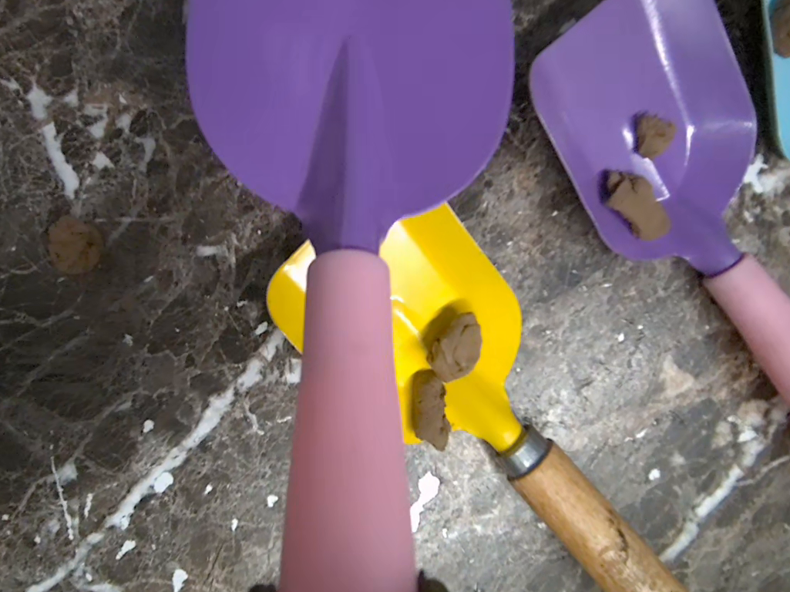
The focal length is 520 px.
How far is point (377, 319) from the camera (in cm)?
9.9
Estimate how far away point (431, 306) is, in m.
0.192
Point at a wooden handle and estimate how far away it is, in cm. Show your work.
Position in the image: (556, 489)
Edge pixels: (594, 578), (640, 538)
Size in the image = sqrt((640 - 594)^2 + (578 - 538)^2) = 61 px
Real size: about 2.1 cm
Distance from the camera = focal length * real size / size in the image = 520 * 2.1 / 61 = 17.9 cm
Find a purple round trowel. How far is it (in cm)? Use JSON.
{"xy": [643, 59], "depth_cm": 18.3}
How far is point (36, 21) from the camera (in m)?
0.186
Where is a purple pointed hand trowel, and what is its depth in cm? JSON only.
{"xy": [351, 1], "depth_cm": 11.2}
